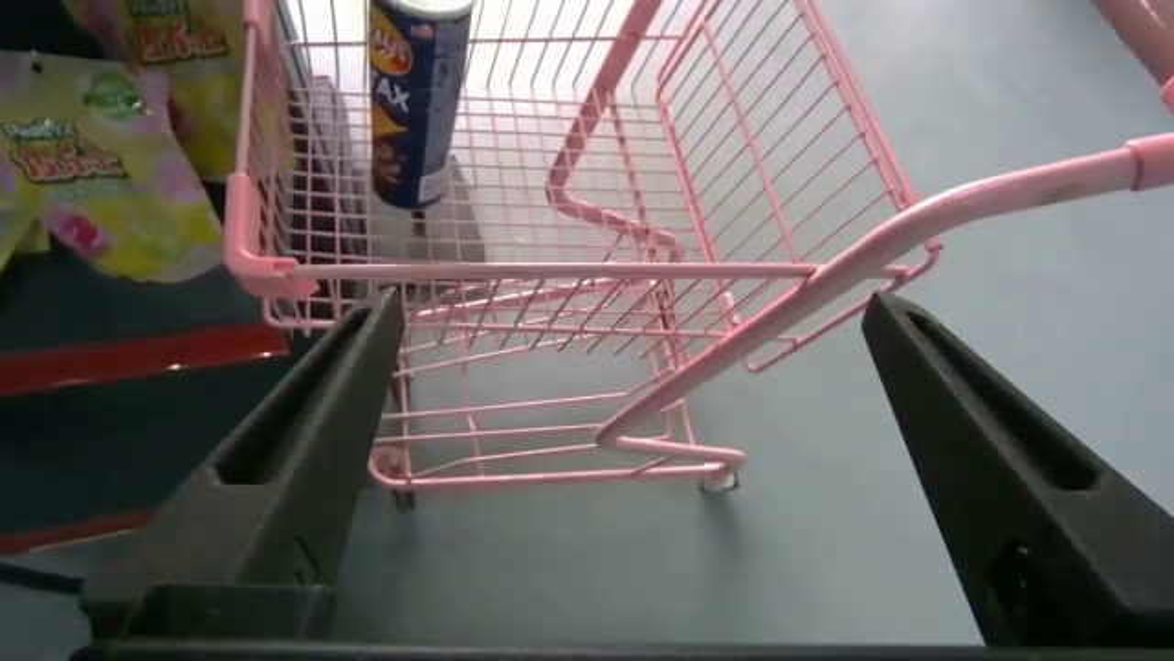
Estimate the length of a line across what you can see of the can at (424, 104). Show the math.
Real span ≈ 6.5 cm
Edge pixels: (371, 104), (457, 104)
Span in the image = 457 - 371 = 86 px
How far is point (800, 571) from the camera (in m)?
1.092
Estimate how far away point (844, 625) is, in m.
1.073
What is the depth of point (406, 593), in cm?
95.7
